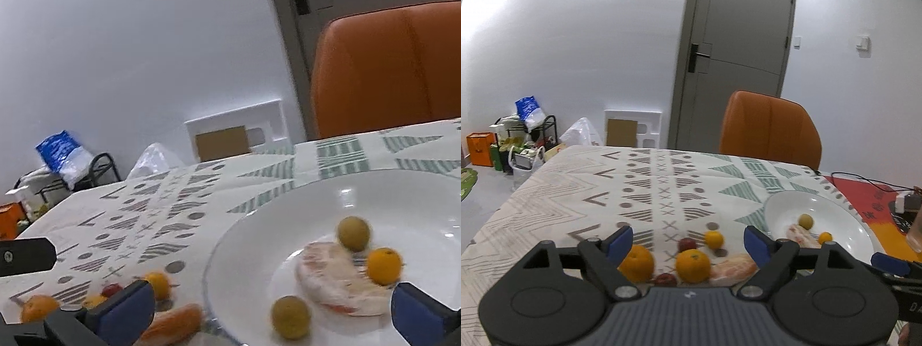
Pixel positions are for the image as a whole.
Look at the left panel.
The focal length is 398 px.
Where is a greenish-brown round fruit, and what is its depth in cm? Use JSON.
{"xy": [353, 233], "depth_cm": 28.6}
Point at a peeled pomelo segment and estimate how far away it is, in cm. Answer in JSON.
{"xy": [334, 278], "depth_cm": 24.8}
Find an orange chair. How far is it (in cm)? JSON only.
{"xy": [424, 68], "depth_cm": 73.7}
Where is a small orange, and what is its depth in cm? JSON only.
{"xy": [385, 264], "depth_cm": 24.5}
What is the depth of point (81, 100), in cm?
185.8
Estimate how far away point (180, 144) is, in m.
1.891
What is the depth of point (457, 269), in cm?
23.7
